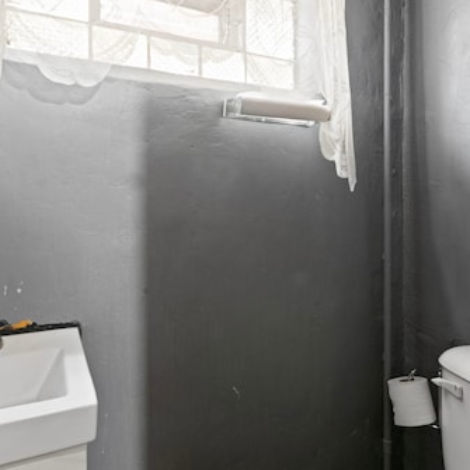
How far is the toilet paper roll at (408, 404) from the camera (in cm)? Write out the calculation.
Opposite edges: (412, 375), (412, 427)
Real size ≈ 15.8 cm
Size in the image = 427 - 375 = 52 px
Focal length ≈ 400 px
Distance = focal length · real size / size in the image = 400 · 15.8 / 52 = 121.5 cm
